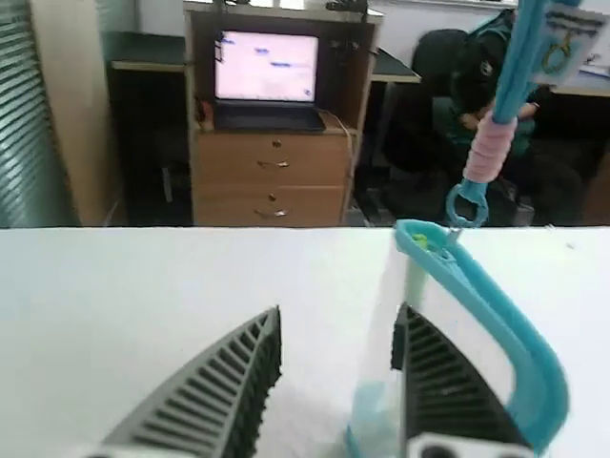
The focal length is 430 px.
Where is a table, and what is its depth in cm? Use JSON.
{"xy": [144, 277], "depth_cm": 49.4}
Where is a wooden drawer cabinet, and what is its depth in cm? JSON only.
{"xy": [272, 176], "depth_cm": 137.2}
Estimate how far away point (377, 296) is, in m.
0.495
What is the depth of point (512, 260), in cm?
58.4
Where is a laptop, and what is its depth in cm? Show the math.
Location: (268, 67)
Opposite edges: (215, 80), (314, 82)
Size in pixels = √((314 - 215)² + (82 - 80)²) = 99 px
Actual size ≈ 32.6 cm
Distance from the camera = focal length × actual size / size in pixels = 430 × 32.6 / 99 = 141.6 cm
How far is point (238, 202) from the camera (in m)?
1.395
